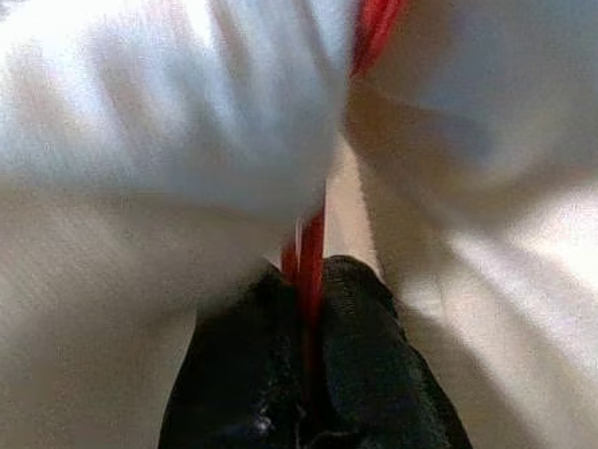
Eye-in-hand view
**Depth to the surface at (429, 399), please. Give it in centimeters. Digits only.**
6.4

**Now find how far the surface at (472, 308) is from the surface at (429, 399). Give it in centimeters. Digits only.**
2.8

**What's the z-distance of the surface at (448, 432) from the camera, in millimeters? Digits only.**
63

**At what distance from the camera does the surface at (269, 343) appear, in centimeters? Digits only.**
6.4

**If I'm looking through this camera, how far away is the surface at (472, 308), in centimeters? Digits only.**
8.8

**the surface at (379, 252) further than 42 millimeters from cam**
Yes

